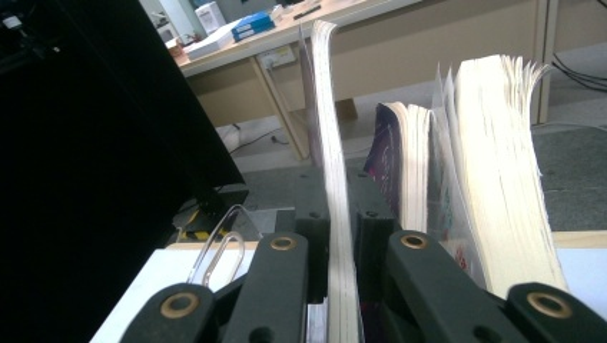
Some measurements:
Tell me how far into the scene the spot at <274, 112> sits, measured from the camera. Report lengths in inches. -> 65.9 inches.
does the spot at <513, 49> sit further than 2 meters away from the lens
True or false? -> False.
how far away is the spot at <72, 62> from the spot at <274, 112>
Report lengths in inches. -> 34.9 inches
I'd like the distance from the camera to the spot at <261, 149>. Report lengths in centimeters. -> 214.0 centimeters, roughly.
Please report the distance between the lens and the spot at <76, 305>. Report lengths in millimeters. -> 1178 millimeters from the camera.
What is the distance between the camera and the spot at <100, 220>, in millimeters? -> Looks like 1285 millimeters.
